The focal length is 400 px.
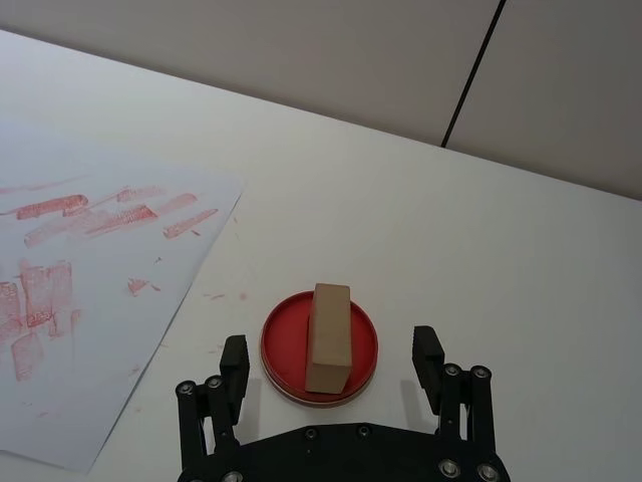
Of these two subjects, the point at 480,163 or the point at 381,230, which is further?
the point at 480,163

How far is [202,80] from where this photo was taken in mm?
403

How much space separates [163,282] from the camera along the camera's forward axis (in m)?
0.244

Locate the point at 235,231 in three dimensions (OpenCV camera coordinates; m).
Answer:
(-0.060, -0.007, 0.281)

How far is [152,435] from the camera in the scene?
187 mm

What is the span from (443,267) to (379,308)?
65mm

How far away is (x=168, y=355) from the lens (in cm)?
21.3

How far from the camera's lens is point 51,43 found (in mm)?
406

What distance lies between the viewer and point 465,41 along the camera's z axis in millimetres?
313

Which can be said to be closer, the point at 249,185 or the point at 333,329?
the point at 333,329

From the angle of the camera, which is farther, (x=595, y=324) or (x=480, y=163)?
(x=480, y=163)

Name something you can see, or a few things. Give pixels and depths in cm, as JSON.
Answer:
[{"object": "stamp", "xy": [329, 336], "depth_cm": 18.6}]

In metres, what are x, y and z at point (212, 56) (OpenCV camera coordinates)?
(-0.104, -0.179, 0.382)

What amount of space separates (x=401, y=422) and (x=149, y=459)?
4.90 inches

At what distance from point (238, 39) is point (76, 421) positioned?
327 mm

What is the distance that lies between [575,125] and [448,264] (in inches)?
7.03

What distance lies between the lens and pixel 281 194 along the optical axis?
312mm

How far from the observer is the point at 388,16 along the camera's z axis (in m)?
0.316
